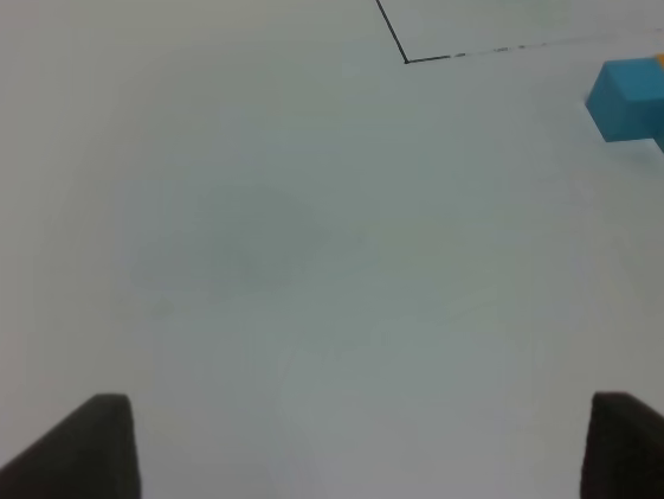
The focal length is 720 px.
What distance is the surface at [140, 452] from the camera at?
approx. 33.9 centimeters
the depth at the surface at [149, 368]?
approx. 36.6 centimeters
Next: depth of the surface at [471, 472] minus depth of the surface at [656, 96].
approx. -11.5 centimeters
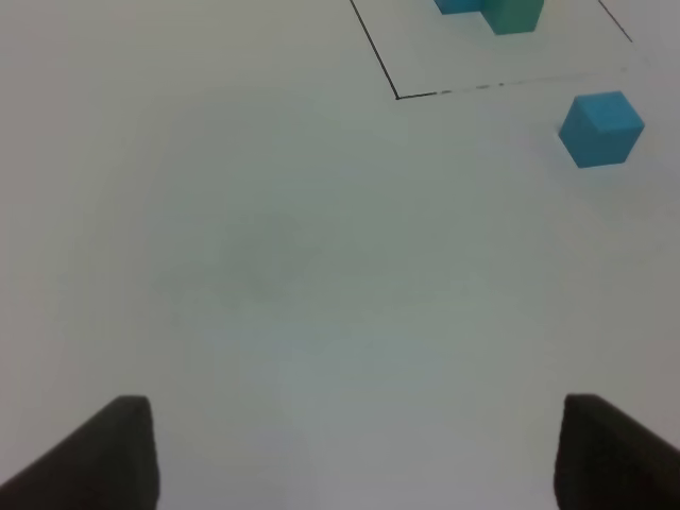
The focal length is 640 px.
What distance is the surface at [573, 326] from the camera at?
approx. 40.3 centimeters
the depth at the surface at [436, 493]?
approx. 33.4 centimeters
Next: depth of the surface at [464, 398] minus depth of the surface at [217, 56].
approx. -17.7 centimeters
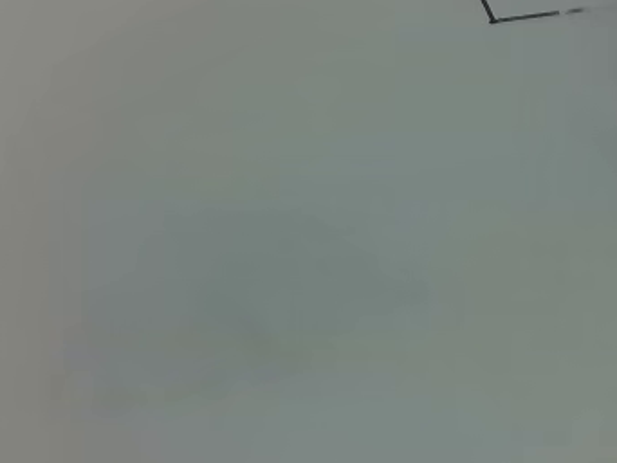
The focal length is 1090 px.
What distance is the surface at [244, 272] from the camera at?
approx. 42.6 centimeters
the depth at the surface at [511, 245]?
approx. 43.7 centimeters
